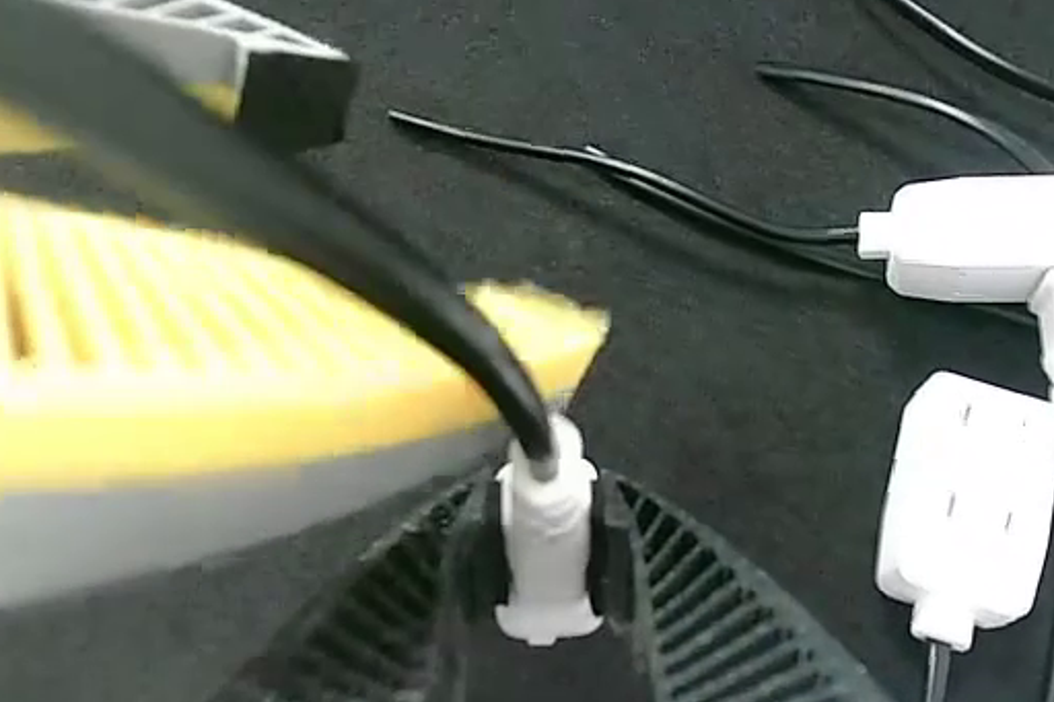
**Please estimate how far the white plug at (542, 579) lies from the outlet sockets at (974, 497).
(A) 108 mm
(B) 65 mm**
(A)

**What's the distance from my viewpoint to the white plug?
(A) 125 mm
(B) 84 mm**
(A)

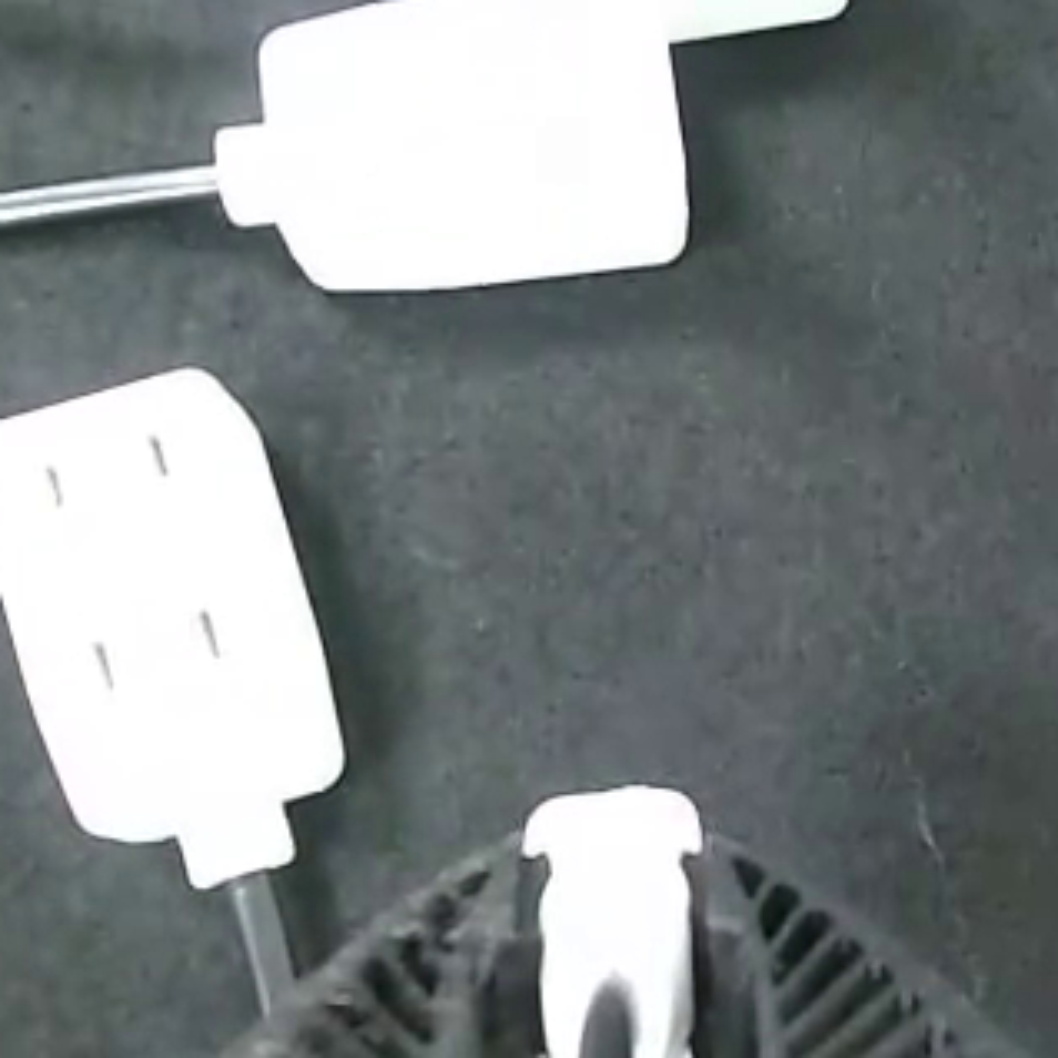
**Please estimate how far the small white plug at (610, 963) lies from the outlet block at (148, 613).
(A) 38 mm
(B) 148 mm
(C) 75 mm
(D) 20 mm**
(C)

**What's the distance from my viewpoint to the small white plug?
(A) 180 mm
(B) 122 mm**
(B)

